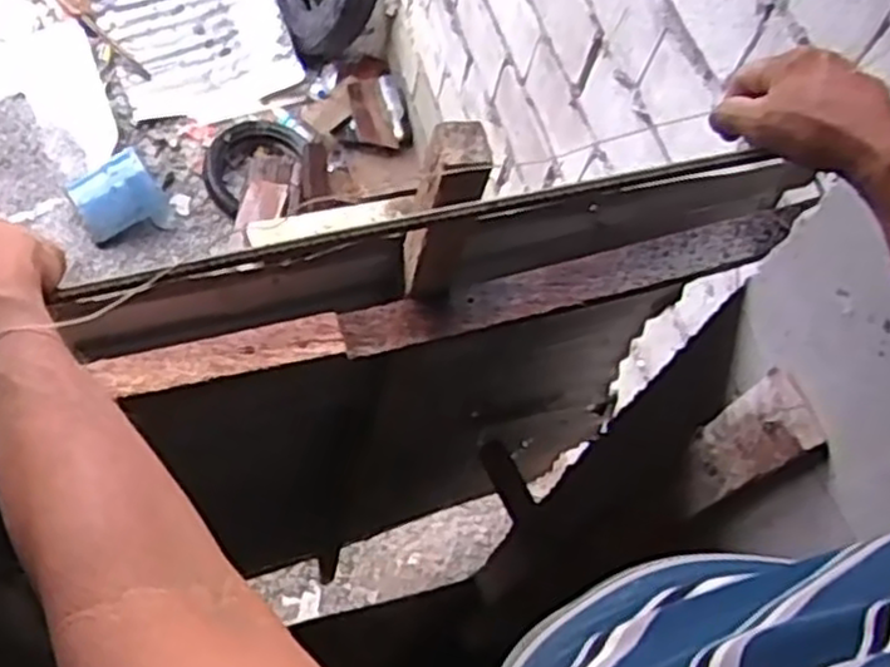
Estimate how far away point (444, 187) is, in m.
0.766
